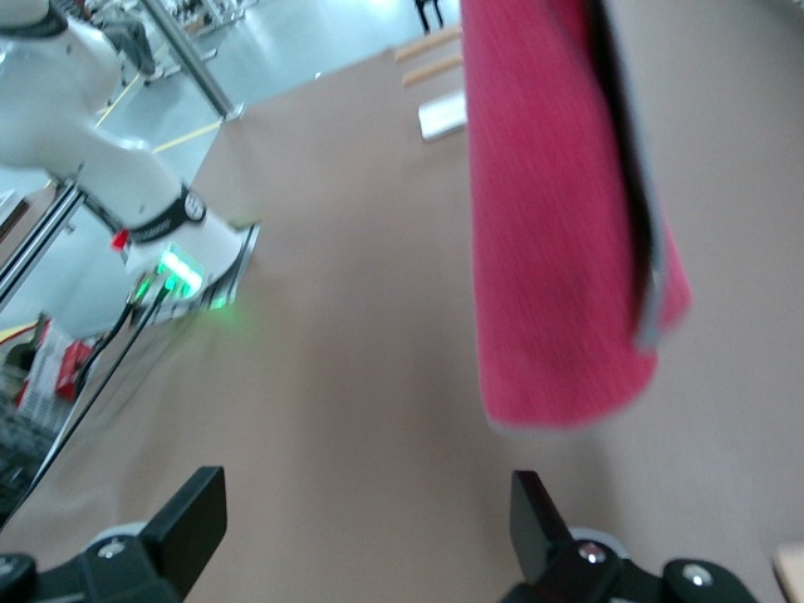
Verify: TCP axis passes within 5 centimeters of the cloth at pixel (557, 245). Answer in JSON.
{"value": false}
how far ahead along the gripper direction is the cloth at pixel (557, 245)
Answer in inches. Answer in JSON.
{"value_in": 2.4}
